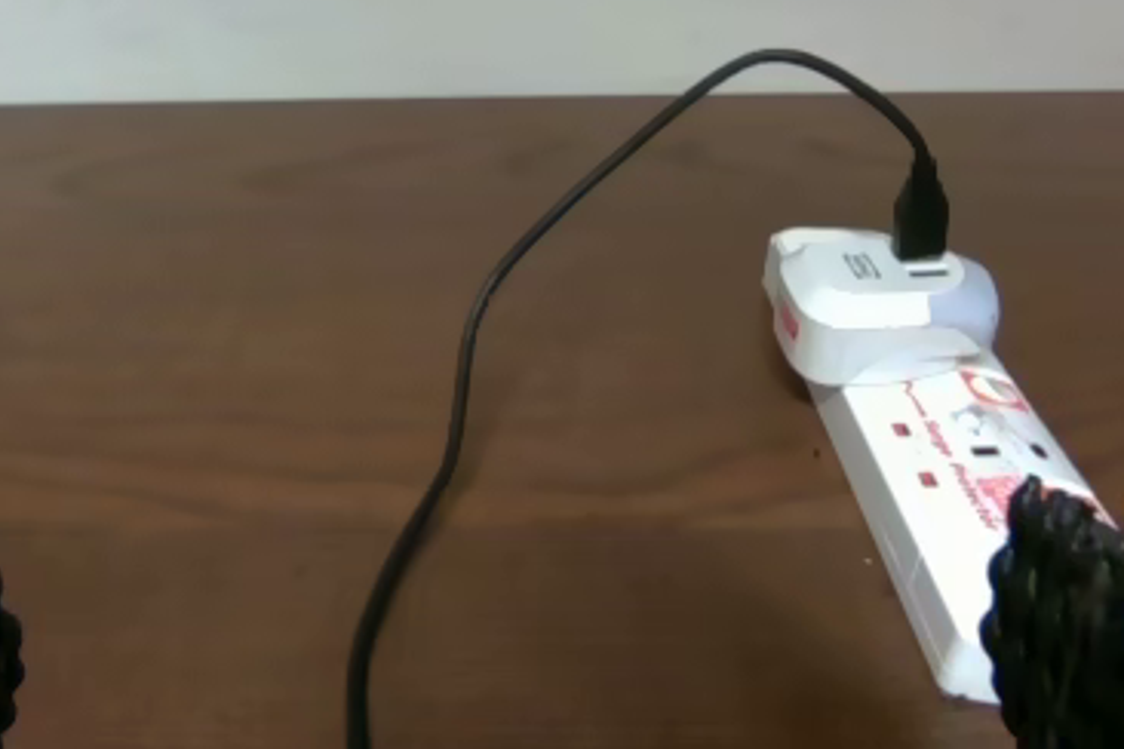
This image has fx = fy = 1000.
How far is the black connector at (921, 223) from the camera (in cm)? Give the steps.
Physical span ≈ 3.5 cm
Endpoints: (921, 158), (921, 259)
Apparent span = 259 − 158 = 101 px
Distance from the camera = focal length × physical span / apparent span = 1000 × 3.5 / 101 = 34.7 cm
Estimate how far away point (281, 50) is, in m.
0.603
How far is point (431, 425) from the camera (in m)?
0.361
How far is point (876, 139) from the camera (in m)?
0.555
